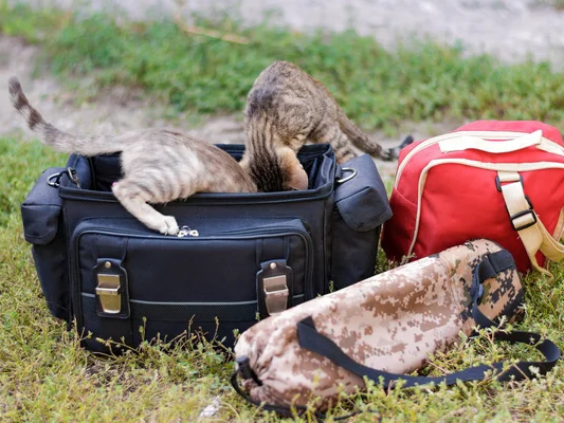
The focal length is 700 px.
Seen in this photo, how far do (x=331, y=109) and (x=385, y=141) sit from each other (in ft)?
4.33

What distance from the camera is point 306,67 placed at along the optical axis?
6.61 m

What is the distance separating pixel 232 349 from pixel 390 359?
0.76 m

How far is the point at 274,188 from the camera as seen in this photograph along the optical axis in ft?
13.0

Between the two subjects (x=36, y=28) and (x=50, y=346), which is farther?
(x=36, y=28)

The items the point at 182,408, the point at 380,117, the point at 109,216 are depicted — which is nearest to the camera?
the point at 182,408

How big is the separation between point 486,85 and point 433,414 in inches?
162

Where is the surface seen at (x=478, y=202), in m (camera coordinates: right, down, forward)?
(0.95, -0.04, 3.34)

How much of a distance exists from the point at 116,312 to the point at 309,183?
4.28 ft

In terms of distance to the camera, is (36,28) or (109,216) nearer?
(109,216)

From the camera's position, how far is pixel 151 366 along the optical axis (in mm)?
3217

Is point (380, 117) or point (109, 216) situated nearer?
point (109, 216)

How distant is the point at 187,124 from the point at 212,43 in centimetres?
107

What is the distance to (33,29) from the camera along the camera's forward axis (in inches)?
290

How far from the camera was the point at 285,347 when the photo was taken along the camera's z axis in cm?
275

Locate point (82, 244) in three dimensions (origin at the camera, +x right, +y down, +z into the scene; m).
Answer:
(-0.91, 0.15, 3.18)

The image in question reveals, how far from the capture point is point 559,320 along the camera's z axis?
133 inches

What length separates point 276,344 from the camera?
274cm

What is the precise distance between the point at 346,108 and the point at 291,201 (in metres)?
3.20

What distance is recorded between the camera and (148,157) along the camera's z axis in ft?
11.5

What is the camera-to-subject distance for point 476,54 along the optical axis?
6.83 metres

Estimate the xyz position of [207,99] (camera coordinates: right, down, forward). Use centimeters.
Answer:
(-67, -102, 634)

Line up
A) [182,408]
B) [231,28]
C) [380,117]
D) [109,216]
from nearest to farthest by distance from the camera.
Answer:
[182,408], [109,216], [380,117], [231,28]
